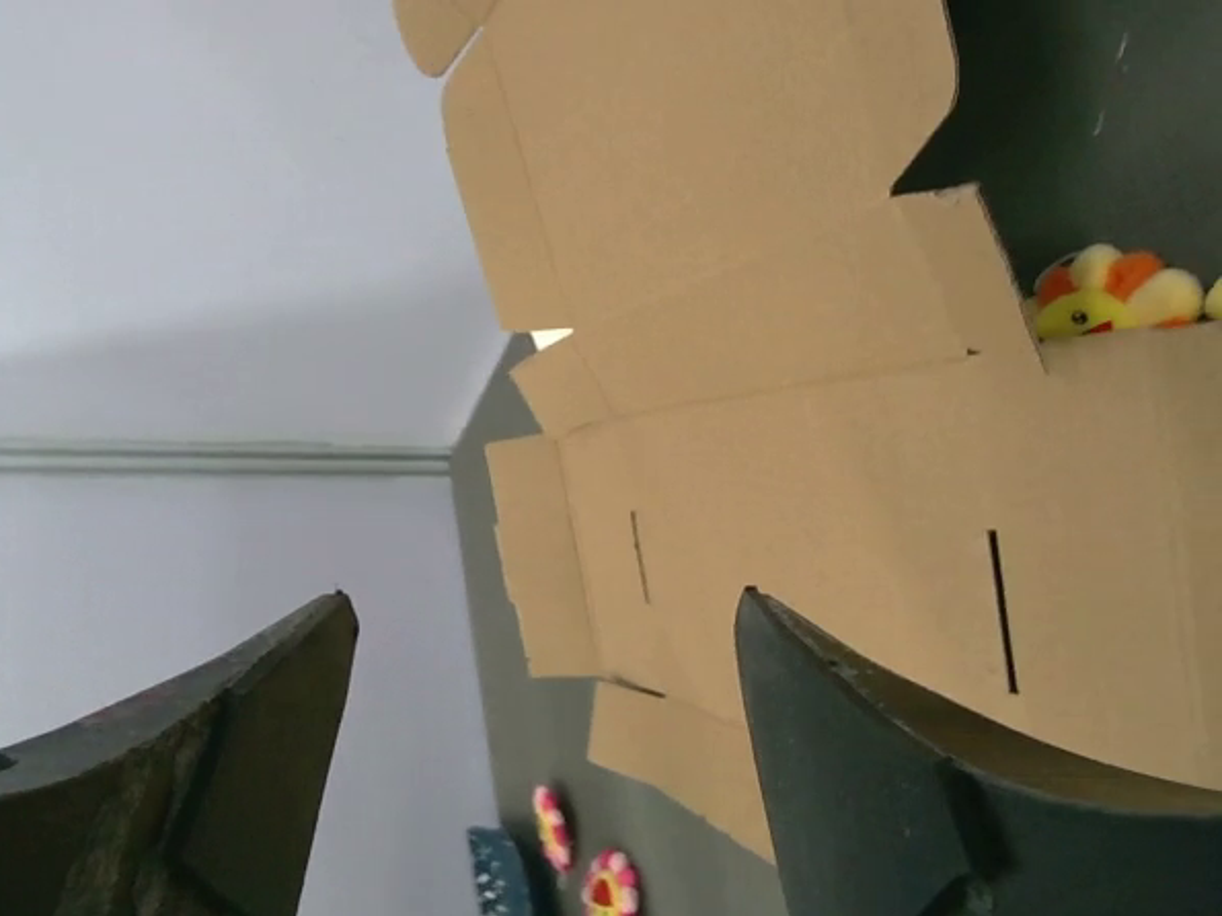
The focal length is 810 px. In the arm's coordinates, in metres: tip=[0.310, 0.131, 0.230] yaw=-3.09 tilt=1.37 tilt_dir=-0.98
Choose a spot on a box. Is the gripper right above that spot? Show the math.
Box: at (804, 401)
Spot straight below the gripper: (1200, 607)
Offset right in the image: about -0.135 m
Offset up in the image: about 0.087 m
Image right, in the arm's axes = (cos(yaw), sin(yaw)) = (cos(-3.09), sin(-3.09)) = (-0.999, -0.052)
Image up, in the arm's axes = (-sin(yaw), cos(yaw)) = (0.052, -0.999)
Move = offset right * image right + offset up * image up = -0.135 * (-0.999, -0.052) + 0.087 * (0.052, -0.999) = (0.139, -0.080) m
New position = tip + move = (0.310, 0.131) + (0.139, -0.080) = (0.449, 0.051) m
Length of the move = sqrt(0.139^2 + (-0.080)^2) = 0.160 m
Lined up (within 0.02 m)? 0.160 >= 0.02, so no
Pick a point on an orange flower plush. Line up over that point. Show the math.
Orange flower plush: at (1105, 288)
Spot straight below the gripper: (1200, 607)
Offset right in the image: about -0.015 m
Offset up in the image: about 0.098 m
Image right, in the arm's axes = (cos(yaw), sin(yaw)) = (cos(-3.09), sin(-3.09)) = (-0.999, -0.052)
Image up, in the arm's axes = (-sin(yaw), cos(yaw)) = (0.052, -0.999)
Move = offset right * image right + offset up * image up = -0.015 * (-0.999, -0.052) + 0.098 * (0.052, -0.999) = (0.020, -0.097) m
New position = tip + move = (0.310, 0.131) + (0.020, -0.097) = (0.330, 0.034) m
Length of the move = sqrt(0.020^2 + (-0.097)^2) = 0.099 m
Lined up already (within 0.02 m)? 0.099 >= 0.02, so no
